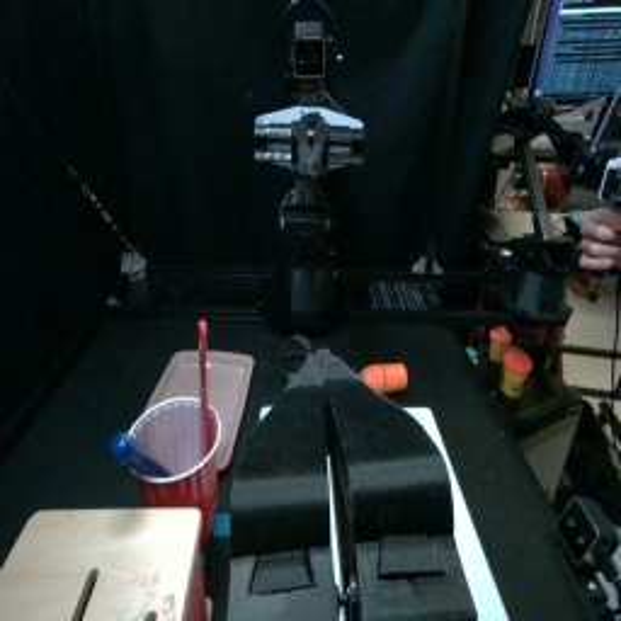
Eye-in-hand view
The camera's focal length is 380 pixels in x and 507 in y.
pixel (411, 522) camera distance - 71mm
